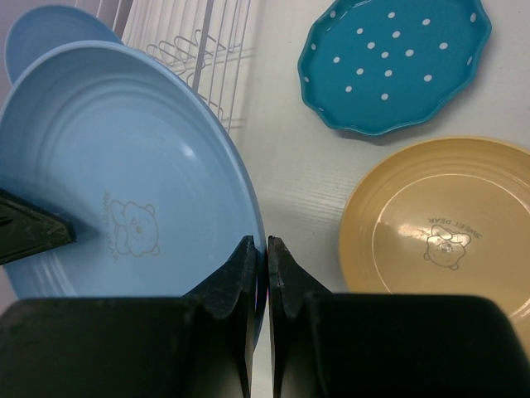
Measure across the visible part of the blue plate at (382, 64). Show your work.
Actual size ~ 18.8 cm
Edges: (298, 67), (477, 67)
Size in the image = 477 - 298 = 179 px
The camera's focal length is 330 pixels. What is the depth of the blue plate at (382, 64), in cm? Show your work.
Depth = focal length * actual size / size in the image = 330 * 18.8 / 179 = 34.7 cm
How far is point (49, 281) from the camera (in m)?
0.223
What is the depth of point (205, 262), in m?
0.176
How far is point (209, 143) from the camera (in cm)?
15.4
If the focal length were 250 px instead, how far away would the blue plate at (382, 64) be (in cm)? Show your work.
Depth = focal length * actual size / size in the image = 250 * 18.8 / 179 = 26.3 cm
